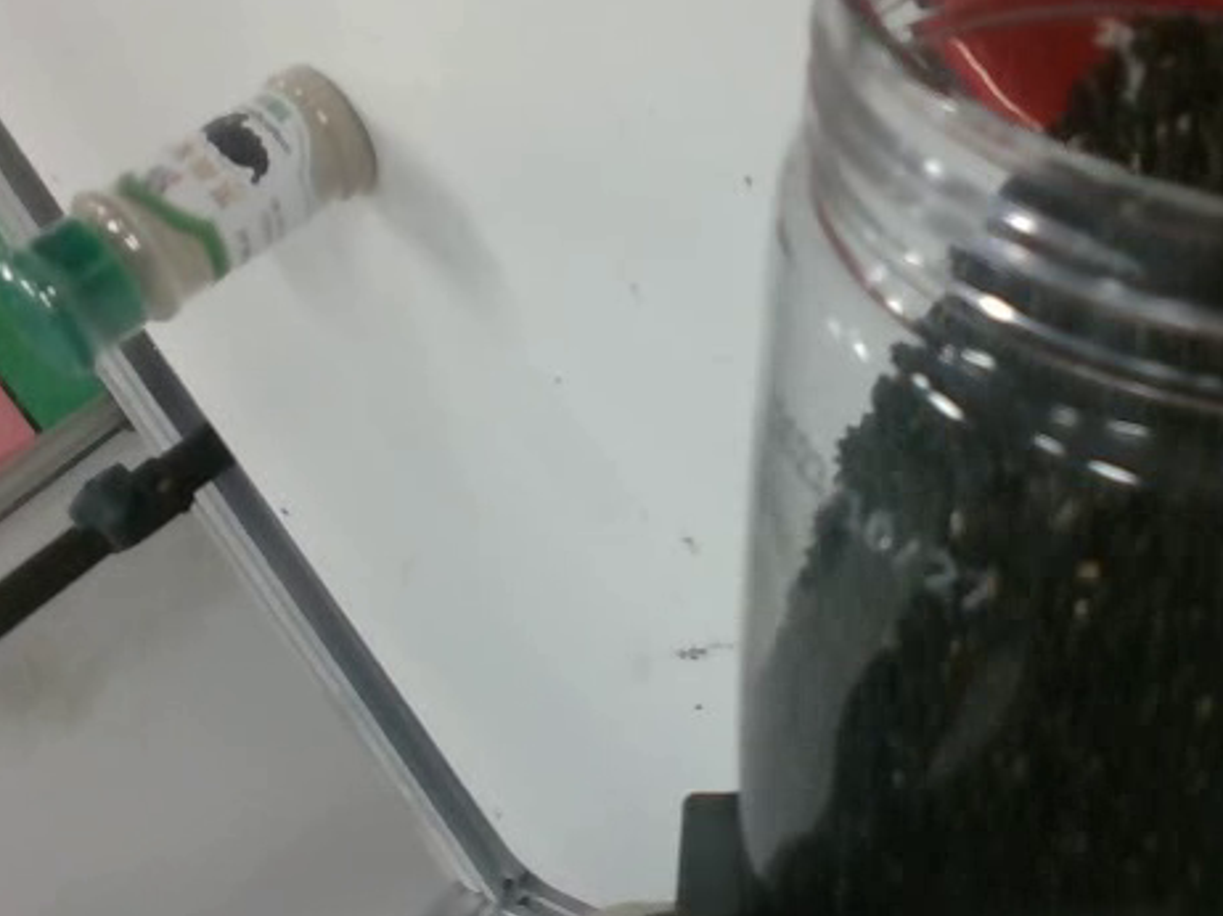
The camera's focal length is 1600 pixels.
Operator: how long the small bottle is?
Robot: 108 mm.
